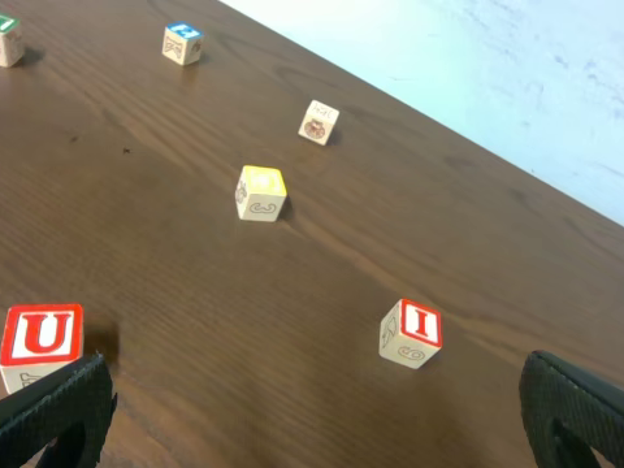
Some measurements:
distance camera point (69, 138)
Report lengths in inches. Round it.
13 in or so.
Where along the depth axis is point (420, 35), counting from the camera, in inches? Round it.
Its depth is about 22 in.
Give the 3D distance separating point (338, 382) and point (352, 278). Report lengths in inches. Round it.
I'd say 3 in.
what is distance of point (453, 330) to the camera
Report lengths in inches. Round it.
About 13 in.
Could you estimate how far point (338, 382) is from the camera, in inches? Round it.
Close to 10 in.
